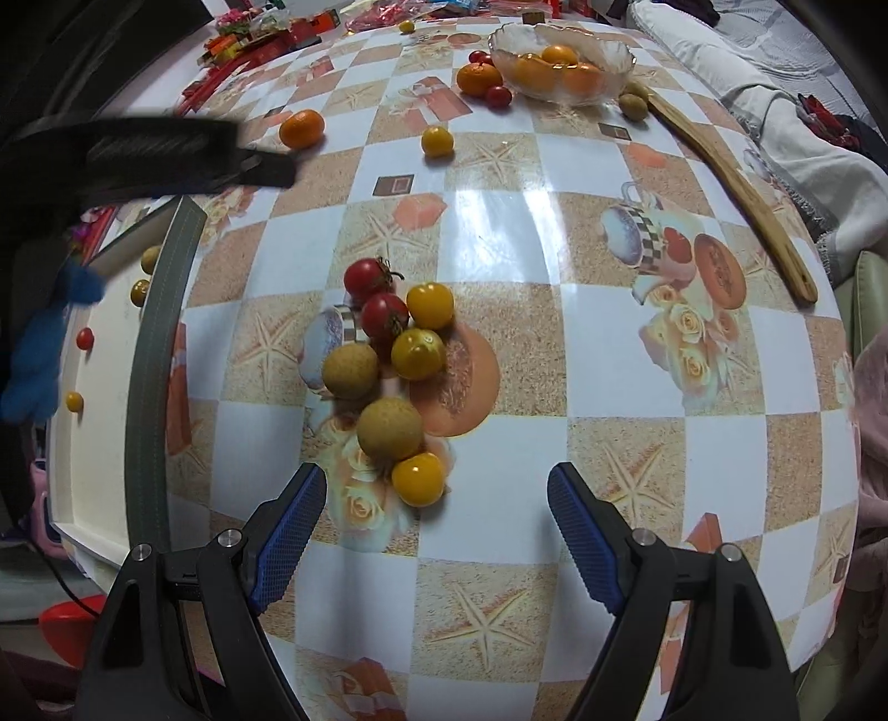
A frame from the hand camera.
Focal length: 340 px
camera depth of the red tomato at (383, 316)	148 millimetres
the tan round fruit at (349, 371) depth estimate	143 millimetres
the red tomato at (383, 316) - width	22 millimetres
